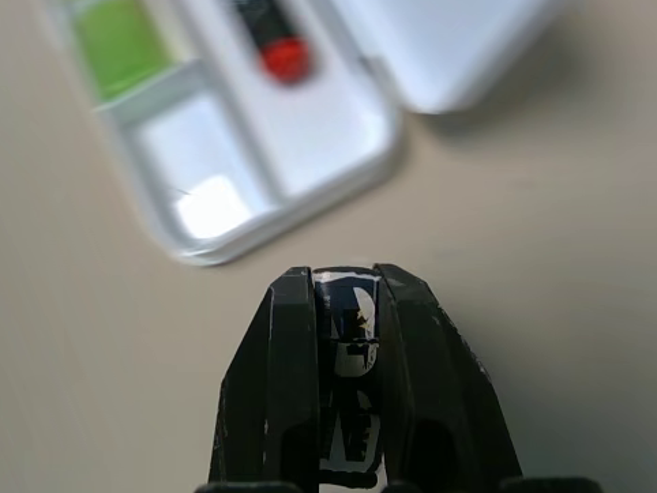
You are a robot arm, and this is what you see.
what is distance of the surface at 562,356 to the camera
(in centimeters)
About 16.5 cm.
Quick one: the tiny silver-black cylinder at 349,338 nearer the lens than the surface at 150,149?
Yes.
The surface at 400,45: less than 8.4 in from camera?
Yes.
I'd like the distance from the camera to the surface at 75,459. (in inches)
About 6.7 in.
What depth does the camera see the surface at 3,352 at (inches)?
About 7.1 in.
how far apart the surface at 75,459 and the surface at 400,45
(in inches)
About 6.7 in.
